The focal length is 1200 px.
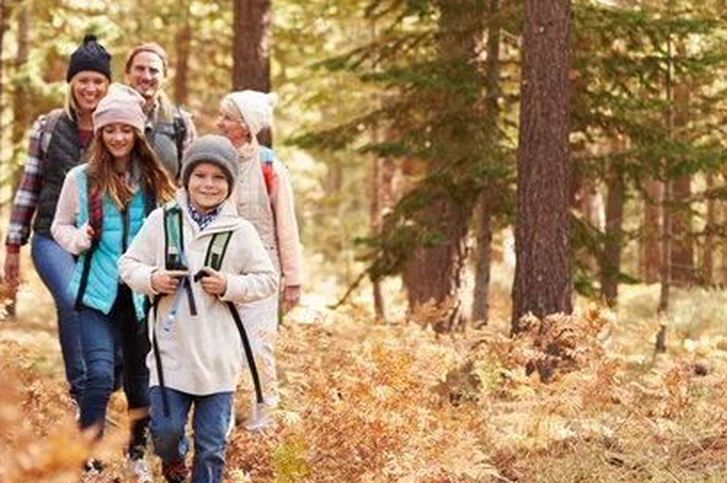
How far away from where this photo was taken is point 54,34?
2040 cm

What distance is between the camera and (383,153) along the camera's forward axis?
12.6m

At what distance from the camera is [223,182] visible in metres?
6.29

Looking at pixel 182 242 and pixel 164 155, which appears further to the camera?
pixel 164 155

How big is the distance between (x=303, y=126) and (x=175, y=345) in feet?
51.6

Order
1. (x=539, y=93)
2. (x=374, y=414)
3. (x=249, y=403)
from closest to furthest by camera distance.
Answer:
(x=374, y=414), (x=249, y=403), (x=539, y=93)

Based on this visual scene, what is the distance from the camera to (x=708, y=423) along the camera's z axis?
8.06 meters

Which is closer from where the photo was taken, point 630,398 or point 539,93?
point 630,398

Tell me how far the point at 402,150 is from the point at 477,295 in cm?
195

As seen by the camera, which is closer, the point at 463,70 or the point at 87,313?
the point at 87,313

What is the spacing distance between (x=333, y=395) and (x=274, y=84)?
16.8 m

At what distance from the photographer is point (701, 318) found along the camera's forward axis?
64.9 feet

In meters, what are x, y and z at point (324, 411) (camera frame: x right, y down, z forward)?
(-0.20, 0.87, 6.11)

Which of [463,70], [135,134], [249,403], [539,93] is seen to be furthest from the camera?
[463,70]

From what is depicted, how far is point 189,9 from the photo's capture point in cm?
2039

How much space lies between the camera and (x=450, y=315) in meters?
14.4

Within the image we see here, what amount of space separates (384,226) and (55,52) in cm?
820

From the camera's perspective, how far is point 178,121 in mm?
7973

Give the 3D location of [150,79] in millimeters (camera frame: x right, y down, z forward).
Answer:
(-1388, -1058, 7817)

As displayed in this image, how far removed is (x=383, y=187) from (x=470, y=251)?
11.8 meters

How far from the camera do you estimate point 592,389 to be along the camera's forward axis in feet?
24.4

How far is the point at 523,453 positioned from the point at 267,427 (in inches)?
65.8

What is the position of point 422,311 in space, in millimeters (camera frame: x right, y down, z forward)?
(598, 716, 12258)
